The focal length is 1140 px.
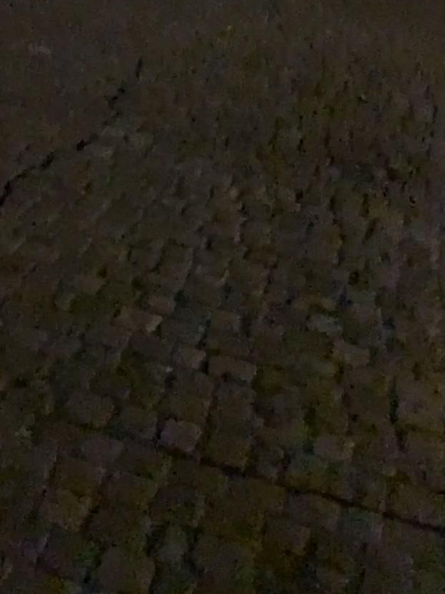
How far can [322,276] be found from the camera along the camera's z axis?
2.99m

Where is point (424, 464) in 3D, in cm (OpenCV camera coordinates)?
(39, 32, 227)

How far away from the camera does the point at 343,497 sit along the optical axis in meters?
2.13

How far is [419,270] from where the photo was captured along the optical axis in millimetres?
3140

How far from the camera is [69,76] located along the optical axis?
14.0ft

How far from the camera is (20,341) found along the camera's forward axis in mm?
2410

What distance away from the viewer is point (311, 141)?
402cm

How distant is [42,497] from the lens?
1.96 meters

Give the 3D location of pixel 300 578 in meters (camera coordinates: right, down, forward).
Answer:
(0.12, 0.44, 1.91)

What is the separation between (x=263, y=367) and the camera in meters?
2.50

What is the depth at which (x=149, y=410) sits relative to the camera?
2.27 meters
